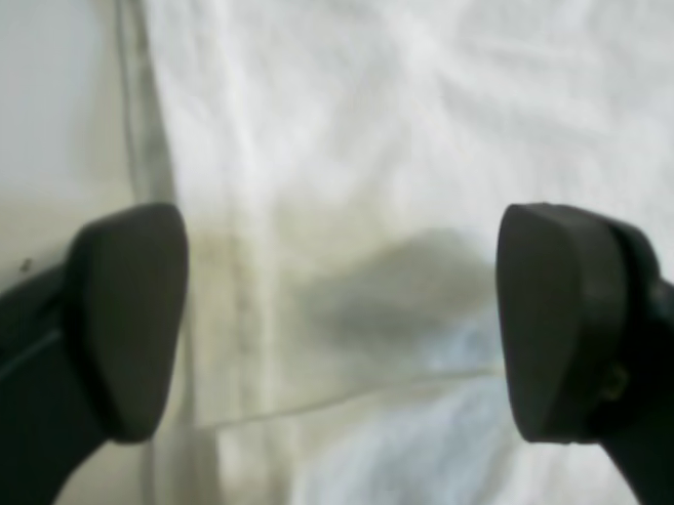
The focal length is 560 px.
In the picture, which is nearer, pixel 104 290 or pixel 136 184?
pixel 104 290

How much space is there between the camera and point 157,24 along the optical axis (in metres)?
0.131

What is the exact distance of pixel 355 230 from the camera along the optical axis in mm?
124

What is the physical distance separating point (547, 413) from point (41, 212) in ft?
0.373

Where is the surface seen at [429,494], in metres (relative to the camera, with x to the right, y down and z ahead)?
(0.020, 0.052, 0.117)

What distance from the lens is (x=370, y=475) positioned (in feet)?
0.385

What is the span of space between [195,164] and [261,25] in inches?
1.40

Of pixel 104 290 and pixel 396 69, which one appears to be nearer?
pixel 104 290

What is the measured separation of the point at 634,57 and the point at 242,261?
0.101 metres

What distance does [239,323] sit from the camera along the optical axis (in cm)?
12.3

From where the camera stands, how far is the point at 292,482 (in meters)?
0.118

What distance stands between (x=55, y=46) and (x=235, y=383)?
0.088 m

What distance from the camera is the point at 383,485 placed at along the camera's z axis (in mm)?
117

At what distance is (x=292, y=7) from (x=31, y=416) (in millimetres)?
102

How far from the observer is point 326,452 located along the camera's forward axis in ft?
0.389

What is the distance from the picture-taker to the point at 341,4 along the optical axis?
0.428 ft

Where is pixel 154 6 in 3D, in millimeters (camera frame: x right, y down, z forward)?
(-42, -57, 132)

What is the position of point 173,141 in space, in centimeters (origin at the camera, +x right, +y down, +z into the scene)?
(-3.7, -2.5, 12.8)

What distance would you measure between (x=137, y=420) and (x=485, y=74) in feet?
0.335

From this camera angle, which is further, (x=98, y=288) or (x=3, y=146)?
(x=3, y=146)

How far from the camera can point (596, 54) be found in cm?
12.8
